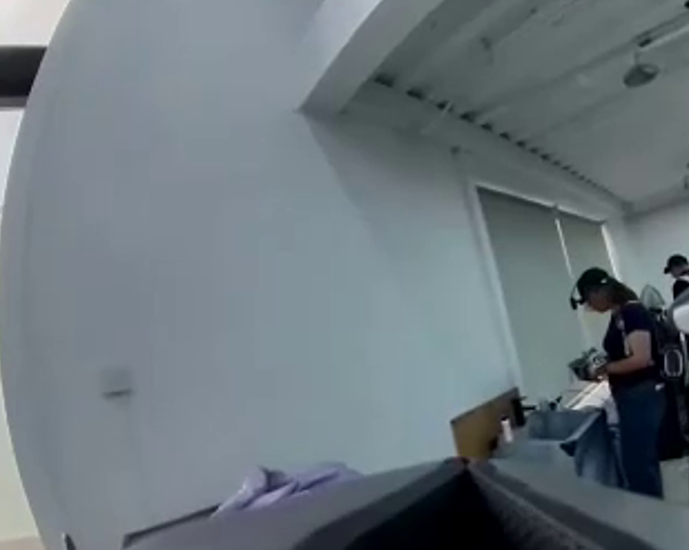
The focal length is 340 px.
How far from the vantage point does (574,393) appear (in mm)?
2167

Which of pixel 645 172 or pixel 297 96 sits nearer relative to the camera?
pixel 297 96

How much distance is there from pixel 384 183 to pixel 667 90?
7.499 feet

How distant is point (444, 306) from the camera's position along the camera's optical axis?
172.3 cm

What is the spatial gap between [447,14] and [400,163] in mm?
808

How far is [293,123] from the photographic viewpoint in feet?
5.154

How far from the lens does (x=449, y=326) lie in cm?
169.9

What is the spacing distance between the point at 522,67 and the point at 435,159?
779mm

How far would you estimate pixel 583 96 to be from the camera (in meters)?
1.813

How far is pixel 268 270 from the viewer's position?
1.346 meters

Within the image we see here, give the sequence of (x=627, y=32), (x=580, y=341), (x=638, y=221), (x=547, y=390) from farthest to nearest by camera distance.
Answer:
1. (x=638, y=221)
2. (x=580, y=341)
3. (x=547, y=390)
4. (x=627, y=32)

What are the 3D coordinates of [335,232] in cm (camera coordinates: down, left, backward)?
(-18.6, 4.2, -152.9)

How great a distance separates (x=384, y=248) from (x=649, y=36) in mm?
2005

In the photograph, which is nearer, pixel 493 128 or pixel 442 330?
pixel 442 330

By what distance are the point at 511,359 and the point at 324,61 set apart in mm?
1899

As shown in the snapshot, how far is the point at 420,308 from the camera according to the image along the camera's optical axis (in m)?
1.640

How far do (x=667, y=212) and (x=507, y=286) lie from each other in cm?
325.2

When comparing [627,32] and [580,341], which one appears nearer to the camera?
[627,32]

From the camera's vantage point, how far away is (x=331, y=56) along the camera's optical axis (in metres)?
1.361

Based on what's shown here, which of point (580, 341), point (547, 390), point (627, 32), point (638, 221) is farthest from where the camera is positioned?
point (638, 221)

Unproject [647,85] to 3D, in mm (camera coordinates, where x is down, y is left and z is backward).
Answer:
(-1456, -1999, -1569)

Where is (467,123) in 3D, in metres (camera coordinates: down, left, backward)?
(-1.082, -0.790, -2.145)

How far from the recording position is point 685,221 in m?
2.835
